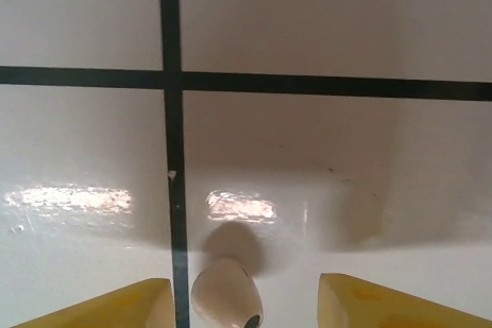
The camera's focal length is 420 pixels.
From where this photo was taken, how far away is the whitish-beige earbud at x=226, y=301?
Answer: about 3.8 in
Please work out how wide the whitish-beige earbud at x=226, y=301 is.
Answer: about 0.8 in
